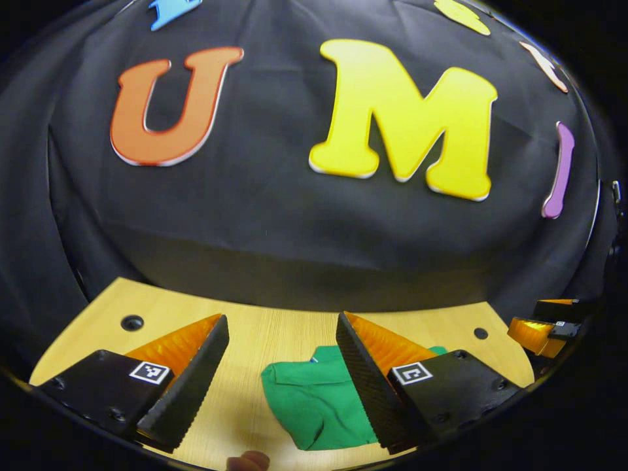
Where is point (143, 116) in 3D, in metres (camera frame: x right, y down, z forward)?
(-0.284, -0.240, 0.212)

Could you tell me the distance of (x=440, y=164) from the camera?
11.14 inches

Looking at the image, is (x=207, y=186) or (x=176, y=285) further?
(x=176, y=285)

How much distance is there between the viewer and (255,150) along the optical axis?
10.41 inches

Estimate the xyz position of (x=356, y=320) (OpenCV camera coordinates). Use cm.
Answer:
(3.0, 6.5, 13.1)

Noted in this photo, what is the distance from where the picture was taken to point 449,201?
1.022 ft

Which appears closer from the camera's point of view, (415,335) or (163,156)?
(163,156)

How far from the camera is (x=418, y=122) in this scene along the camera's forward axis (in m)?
0.254

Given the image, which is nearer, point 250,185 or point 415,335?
point 250,185

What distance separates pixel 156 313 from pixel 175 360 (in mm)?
373

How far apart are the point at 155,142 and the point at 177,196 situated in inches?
4.69

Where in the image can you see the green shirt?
(312,399)

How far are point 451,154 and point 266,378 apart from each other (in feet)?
1.711

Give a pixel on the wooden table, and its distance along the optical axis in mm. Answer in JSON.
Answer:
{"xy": [266, 327], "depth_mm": 368}

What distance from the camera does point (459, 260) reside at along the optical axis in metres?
0.368

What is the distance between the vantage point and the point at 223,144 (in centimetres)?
25.5

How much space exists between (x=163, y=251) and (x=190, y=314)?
15.7 cm

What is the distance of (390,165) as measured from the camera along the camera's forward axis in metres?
0.285

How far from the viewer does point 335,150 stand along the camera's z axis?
271 millimetres
